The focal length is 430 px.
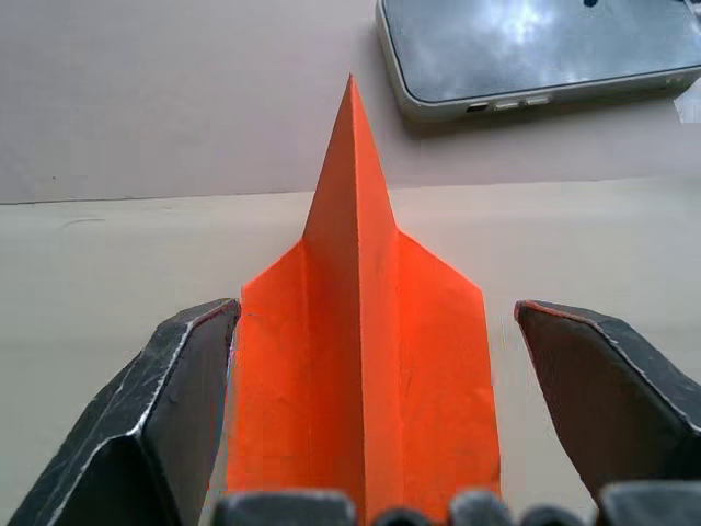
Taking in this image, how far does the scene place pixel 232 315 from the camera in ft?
0.327

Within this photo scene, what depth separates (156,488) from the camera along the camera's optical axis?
0.062 meters

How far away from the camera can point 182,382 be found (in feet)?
0.221

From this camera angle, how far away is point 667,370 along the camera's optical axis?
6.7 centimetres

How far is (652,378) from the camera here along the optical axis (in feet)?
0.208

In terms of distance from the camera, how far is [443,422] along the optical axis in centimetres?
13.1

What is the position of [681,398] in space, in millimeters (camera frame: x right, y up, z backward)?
(47, -20, -61)

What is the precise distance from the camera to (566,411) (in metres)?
0.084

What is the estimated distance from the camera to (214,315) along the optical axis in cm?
8.8

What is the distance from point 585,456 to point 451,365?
6.2cm

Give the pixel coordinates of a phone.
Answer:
(536, 49)

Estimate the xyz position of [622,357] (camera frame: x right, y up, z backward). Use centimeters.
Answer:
(4.3, -1.5, -6.7)
